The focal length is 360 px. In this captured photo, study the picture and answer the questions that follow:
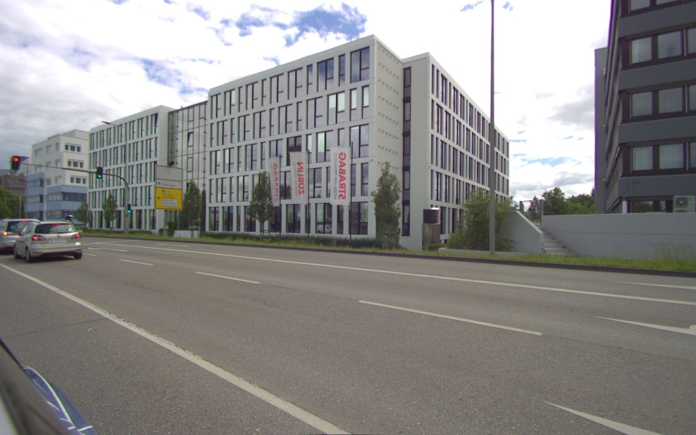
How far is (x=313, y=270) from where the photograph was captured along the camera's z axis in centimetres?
1046

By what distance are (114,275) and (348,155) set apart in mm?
17696

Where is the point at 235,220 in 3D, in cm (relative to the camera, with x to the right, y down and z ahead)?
(-1282, 54, 4331)

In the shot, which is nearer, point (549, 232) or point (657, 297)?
point (657, 297)

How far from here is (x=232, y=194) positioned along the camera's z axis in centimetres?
4377

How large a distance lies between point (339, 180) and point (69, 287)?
18465mm

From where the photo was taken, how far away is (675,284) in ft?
23.9

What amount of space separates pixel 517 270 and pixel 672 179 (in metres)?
19.4

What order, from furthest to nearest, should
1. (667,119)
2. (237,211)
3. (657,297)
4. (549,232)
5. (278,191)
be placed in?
(237,211), (278,191), (667,119), (549,232), (657,297)

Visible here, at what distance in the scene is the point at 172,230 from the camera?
52819mm

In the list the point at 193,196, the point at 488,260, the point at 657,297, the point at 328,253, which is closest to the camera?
the point at 657,297

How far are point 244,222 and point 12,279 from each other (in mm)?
33054

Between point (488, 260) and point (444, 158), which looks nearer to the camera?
point (488, 260)

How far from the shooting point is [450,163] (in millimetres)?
41618

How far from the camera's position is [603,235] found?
15.3 m

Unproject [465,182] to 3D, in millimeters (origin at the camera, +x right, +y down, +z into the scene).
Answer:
(15905, -4203, 46585)

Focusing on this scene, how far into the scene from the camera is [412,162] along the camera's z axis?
3695 centimetres

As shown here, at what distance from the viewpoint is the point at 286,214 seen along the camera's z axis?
38.8 m

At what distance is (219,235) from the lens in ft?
142

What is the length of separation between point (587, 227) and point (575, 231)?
0.59 metres

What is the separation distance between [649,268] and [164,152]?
57.8 meters

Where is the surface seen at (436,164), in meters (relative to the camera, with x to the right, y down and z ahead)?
(9.93, -5.31, 38.30)

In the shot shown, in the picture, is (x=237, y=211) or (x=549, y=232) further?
(x=237, y=211)
